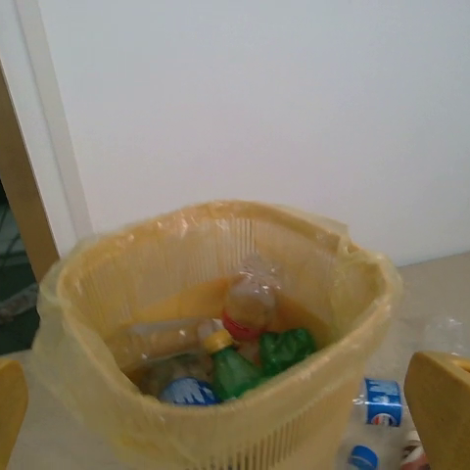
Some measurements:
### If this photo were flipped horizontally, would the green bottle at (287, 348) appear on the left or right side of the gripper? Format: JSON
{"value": "left"}

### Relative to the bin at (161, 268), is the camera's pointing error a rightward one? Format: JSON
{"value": "yes"}

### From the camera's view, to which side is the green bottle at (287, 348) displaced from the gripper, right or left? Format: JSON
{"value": "right"}

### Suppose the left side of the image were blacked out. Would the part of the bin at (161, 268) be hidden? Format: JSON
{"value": "yes"}

